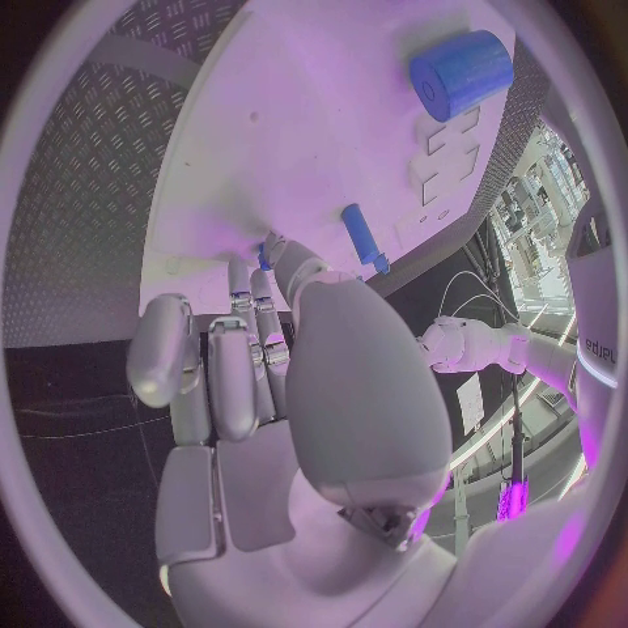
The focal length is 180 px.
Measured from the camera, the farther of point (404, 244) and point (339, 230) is point (404, 244).
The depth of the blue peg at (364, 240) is 0.12 metres.
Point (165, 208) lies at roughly 0.07 metres from the camera.
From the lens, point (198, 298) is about 0.18 metres away.
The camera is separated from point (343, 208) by 0.15 metres.
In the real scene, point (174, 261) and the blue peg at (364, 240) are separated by 0.15 metres, point to point.
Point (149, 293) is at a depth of 0.13 metres.
